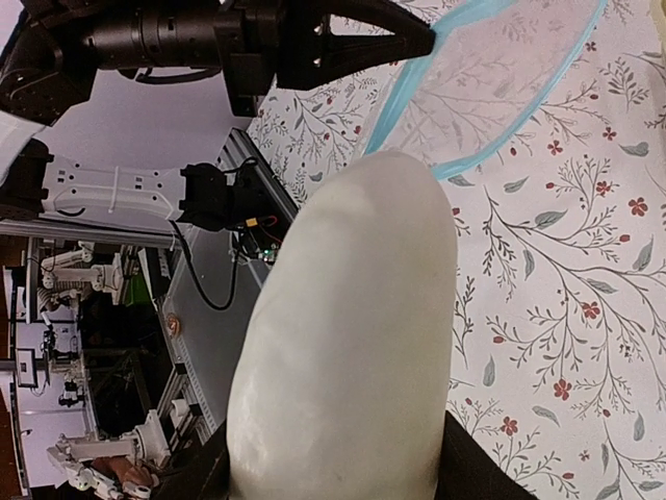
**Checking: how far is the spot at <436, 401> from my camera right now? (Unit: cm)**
7.2

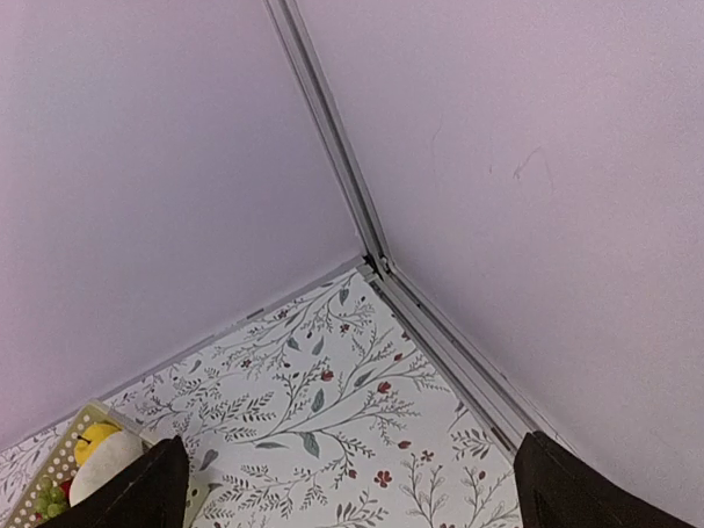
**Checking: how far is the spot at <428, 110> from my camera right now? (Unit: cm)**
28.3

